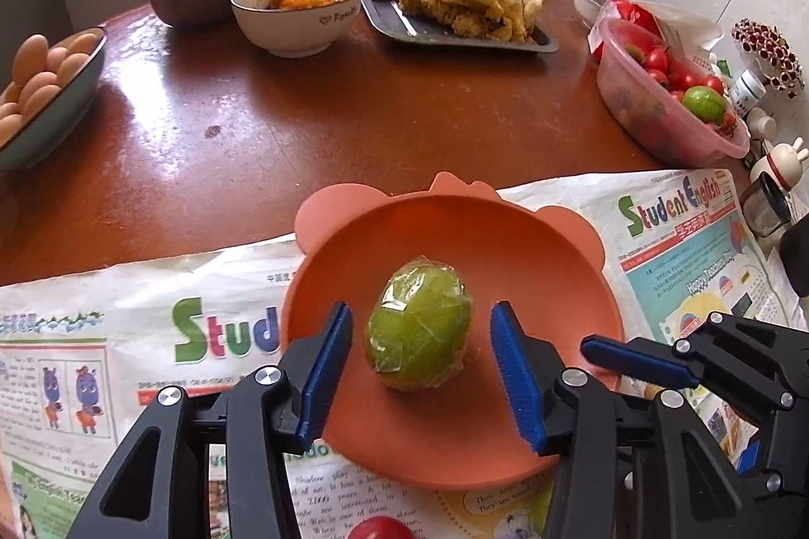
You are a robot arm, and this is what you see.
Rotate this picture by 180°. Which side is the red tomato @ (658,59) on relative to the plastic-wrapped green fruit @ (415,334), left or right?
Left
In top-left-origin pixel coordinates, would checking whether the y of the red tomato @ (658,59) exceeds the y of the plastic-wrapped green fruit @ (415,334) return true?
No
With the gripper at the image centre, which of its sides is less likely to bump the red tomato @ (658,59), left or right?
Left
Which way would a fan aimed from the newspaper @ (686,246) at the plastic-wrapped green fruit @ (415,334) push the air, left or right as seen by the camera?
Left
